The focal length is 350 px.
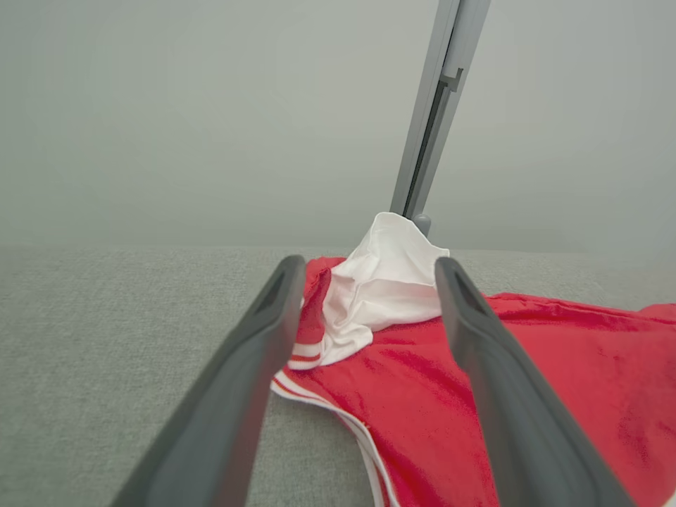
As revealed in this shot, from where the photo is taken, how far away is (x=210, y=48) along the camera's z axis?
0.44 meters

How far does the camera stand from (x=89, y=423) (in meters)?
0.19

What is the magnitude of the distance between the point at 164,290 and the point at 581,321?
323 mm

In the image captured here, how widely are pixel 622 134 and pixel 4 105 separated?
3.174 feet

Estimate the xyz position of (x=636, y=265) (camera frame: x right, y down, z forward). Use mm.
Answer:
(369, 16, 378)

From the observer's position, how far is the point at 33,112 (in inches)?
18.33

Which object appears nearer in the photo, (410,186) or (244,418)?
(244,418)

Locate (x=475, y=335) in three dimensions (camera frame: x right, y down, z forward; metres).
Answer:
(0.030, 0.018, 0.072)

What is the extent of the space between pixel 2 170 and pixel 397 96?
56.2 centimetres

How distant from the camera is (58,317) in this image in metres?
0.24

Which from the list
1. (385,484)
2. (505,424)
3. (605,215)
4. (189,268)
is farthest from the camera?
(605,215)

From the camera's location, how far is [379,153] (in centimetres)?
55.3

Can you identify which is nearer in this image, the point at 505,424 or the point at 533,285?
the point at 505,424

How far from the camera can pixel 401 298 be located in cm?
23.9

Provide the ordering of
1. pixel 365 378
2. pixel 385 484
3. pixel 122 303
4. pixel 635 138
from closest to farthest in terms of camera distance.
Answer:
1. pixel 385 484
2. pixel 365 378
3. pixel 122 303
4. pixel 635 138

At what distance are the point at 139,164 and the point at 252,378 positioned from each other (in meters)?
0.55

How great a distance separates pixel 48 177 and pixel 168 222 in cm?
16.3

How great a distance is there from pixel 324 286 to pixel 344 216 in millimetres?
421

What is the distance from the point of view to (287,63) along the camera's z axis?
0.46 meters

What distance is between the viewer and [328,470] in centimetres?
17.6

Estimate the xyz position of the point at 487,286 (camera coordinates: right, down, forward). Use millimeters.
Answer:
(140, 31, 309)

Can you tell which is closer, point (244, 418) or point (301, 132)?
point (244, 418)

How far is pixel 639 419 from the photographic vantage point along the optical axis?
0.582ft
